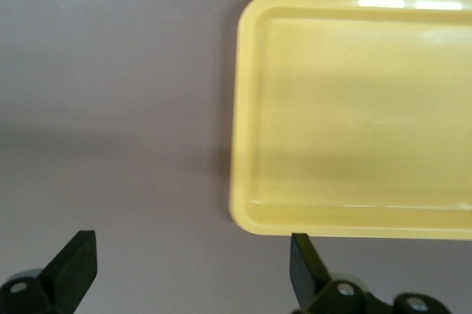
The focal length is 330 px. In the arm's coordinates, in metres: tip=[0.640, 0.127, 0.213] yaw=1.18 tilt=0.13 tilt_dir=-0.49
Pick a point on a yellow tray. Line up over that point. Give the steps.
Yellow tray: pixel (361, 114)
Where the gripper would land: (208, 125)
Offset right in the picture ≈ 0.172 m
Offset up in the picture ≈ 0.011 m
Picture right, in the arm's axes = (cos(yaw), sin(yaw)) = (cos(1.18), sin(1.18)) = (0.381, 0.925)
Picture up, in the arm's axes = (-sin(yaw), cos(yaw)) = (-0.925, 0.381)
Move = offset right × picture right + offset up × picture up = 0.172 × (0.381, 0.925) + 0.011 × (-0.925, 0.381) = (0.055, 0.163) m
Goal = tip + move = (0.640, 0.127) + (0.055, 0.163) = (0.695, 0.290) m
Length of the move = √(0.055² + 0.163²) = 0.172 m
Lined up to begin with (within 0.02 m)? 0.172 ≥ 0.02, so no
